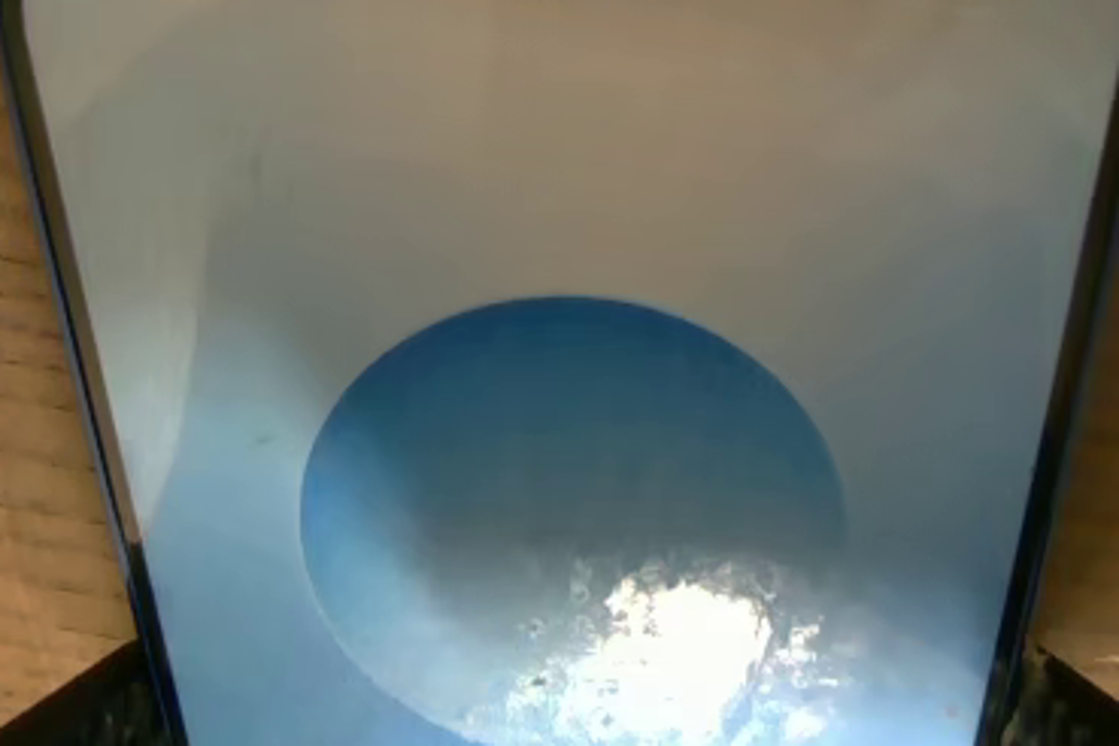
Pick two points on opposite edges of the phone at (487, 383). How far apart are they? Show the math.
Actual span ~ 7.3 cm
Edge pixels: (80, 383), (1078, 383)
Span in the image = 1078 - 80 = 998 px
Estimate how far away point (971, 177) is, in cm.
6.4
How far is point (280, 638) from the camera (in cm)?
8.0
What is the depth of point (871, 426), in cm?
7.1
